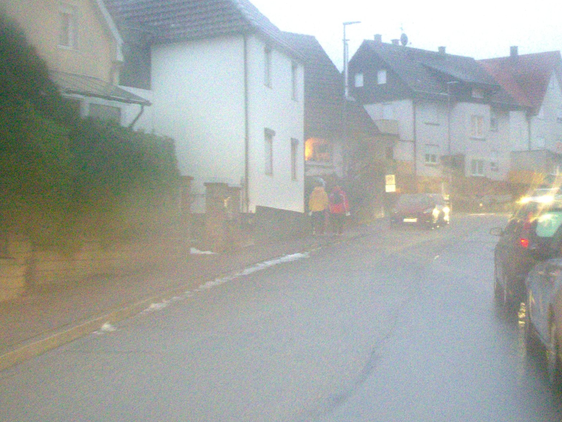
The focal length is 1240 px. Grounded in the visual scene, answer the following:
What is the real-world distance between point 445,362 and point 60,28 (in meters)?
23.0

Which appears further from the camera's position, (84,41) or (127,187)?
(84,41)

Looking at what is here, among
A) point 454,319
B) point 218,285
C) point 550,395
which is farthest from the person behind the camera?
point 218,285

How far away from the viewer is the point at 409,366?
11.4 metres

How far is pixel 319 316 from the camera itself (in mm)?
15731

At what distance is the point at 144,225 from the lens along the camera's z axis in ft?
69.9

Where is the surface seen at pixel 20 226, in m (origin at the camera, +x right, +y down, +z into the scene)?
(-3.15, 0.18, 14.95)

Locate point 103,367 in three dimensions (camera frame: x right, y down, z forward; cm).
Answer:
(-157, 137, 1092)

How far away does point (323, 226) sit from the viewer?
39.6m

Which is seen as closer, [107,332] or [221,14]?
[107,332]

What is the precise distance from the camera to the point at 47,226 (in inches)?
601

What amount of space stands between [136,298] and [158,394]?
6.98 meters

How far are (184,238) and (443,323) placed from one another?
10646 millimetres

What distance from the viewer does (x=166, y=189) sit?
22.9m

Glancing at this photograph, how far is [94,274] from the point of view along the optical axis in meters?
19.5

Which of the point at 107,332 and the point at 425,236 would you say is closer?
the point at 107,332

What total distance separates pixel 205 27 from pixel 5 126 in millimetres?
21262

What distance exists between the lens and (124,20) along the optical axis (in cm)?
3422

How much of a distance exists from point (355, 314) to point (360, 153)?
135 ft

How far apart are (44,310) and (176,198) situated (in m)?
8.96

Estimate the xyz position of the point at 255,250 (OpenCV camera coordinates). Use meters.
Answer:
(-0.63, 0.97, 30.51)

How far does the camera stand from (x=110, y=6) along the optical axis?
3378 cm

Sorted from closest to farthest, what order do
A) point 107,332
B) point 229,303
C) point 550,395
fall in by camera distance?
point 550,395, point 107,332, point 229,303
